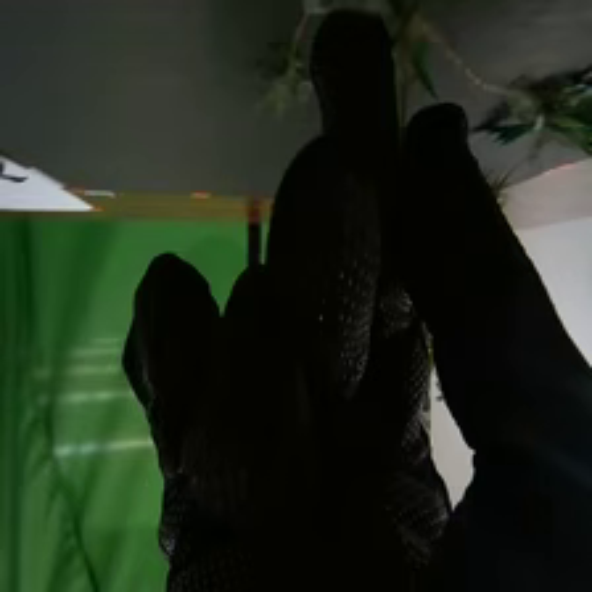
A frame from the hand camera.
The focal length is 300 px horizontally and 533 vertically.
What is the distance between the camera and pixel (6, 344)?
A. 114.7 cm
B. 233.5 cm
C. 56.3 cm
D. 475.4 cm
A.
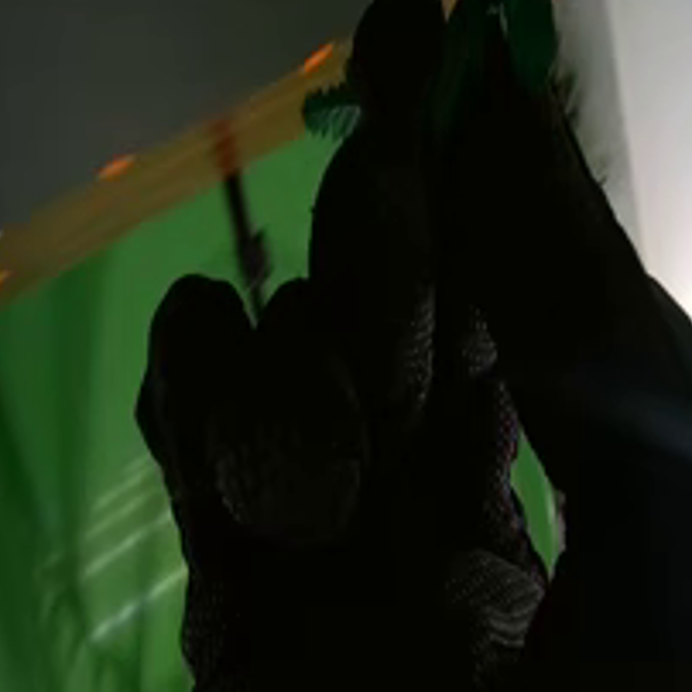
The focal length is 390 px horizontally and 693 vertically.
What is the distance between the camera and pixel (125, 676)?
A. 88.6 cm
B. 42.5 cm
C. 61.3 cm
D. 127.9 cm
D.
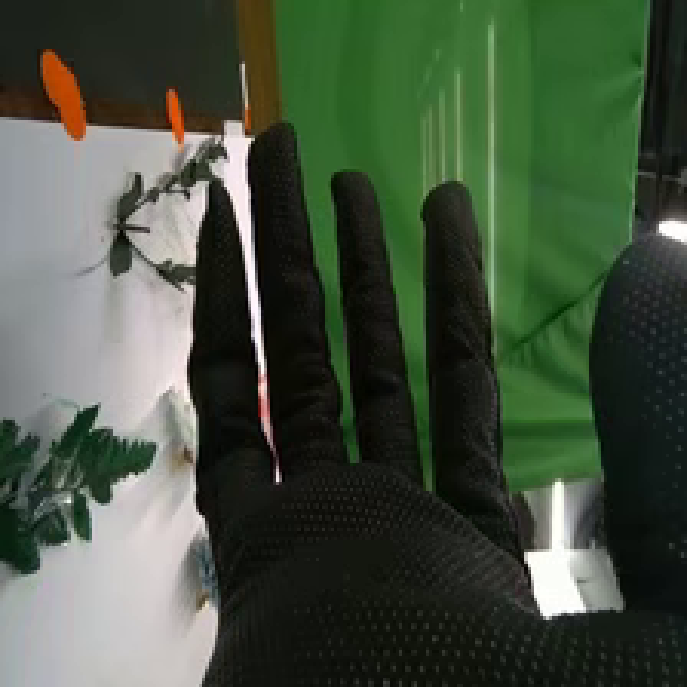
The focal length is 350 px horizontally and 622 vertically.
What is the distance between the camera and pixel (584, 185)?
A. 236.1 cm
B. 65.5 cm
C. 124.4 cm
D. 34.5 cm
C.
